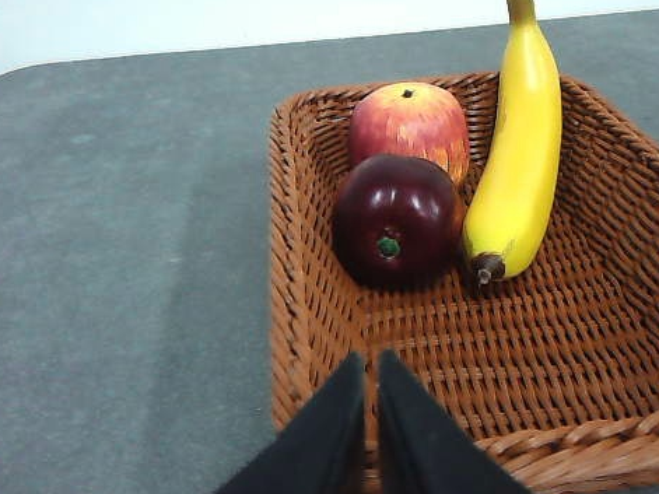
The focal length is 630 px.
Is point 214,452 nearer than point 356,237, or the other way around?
point 214,452

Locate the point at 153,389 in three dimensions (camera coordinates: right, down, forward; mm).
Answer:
(-77, 63, 290)

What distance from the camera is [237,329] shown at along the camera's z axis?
318mm

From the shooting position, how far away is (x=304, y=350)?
0.697 ft

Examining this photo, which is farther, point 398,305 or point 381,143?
point 381,143

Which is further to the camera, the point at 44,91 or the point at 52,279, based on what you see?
the point at 44,91

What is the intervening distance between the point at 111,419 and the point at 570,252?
235 millimetres

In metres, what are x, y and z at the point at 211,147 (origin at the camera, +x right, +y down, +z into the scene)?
(-0.090, -0.076, 0.490)

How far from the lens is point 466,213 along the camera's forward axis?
305mm

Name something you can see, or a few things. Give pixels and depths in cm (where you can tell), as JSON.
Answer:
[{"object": "woven wicker basket", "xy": [330, 361]}, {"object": "glossy dark purple-brown fruit", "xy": [396, 221], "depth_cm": 28.6}, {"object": "smooth yellow banana", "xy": [518, 133], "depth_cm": 34.0}, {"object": "red apple", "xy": [406, 126], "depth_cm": 33.5}]

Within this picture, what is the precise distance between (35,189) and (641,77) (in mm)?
499

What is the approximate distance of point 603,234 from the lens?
1.055 ft

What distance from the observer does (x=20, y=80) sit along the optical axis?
25.62 inches

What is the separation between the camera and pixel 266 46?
68.9 centimetres

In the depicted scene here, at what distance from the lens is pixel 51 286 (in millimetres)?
359

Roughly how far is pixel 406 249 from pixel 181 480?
0.132 meters

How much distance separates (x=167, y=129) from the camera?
525mm

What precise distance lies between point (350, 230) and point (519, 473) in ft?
0.475
